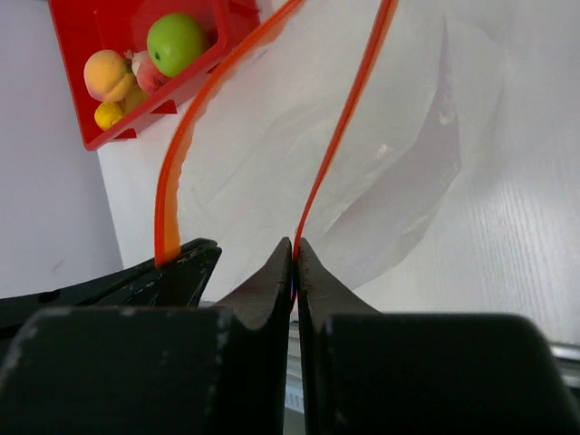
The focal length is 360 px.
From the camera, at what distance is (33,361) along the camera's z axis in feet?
0.127

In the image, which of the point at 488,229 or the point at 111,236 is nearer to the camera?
the point at 488,229

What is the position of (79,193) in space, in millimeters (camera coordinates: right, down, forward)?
(-488, -20, 815)

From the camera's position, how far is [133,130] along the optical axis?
679 mm

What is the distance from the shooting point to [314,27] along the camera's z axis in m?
0.416

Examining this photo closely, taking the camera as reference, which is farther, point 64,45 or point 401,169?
point 64,45

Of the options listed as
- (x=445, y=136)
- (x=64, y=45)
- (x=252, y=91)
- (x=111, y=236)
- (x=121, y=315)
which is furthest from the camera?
(x=111, y=236)

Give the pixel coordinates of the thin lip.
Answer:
(349, 109)

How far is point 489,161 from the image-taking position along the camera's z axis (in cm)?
31.6

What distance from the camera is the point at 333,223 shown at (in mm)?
428

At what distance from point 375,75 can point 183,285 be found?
0.298 metres

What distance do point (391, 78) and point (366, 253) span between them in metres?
0.195

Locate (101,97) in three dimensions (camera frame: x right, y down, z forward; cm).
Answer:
(-34.5, -19.4, 64.8)

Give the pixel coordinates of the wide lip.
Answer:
(182, 136)

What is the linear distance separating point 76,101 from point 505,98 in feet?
2.297

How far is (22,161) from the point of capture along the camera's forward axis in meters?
0.739

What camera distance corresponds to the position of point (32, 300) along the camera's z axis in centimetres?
16.2

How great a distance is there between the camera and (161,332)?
0.132ft

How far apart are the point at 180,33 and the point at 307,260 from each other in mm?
476
